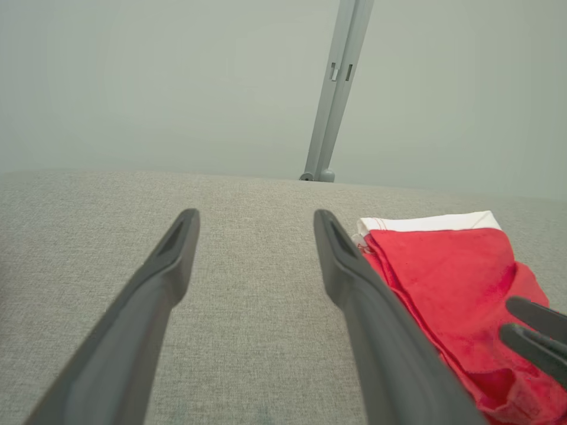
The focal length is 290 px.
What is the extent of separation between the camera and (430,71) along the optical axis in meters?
0.67

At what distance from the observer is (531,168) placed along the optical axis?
865 mm

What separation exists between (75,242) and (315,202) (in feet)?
0.87

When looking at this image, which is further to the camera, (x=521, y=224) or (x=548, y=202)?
(x=548, y=202)

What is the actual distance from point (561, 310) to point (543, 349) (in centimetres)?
21.4

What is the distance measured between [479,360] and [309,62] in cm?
59.4

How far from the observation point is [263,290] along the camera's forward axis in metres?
0.23

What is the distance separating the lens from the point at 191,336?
0.19m

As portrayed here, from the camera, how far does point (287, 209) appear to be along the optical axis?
1.127ft

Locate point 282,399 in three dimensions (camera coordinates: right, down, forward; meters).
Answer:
(-0.001, 0.111, 0.174)

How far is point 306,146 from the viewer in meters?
0.71

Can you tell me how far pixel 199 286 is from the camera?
0.23 m

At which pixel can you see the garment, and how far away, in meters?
(455, 277), 0.218 meters

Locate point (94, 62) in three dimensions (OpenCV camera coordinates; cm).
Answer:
(-38.3, -30.7, 52.8)

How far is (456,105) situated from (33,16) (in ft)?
3.05

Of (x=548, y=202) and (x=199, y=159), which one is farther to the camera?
(x=199, y=159)

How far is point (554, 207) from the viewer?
50.5 cm

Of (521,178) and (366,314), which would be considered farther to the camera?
(521,178)
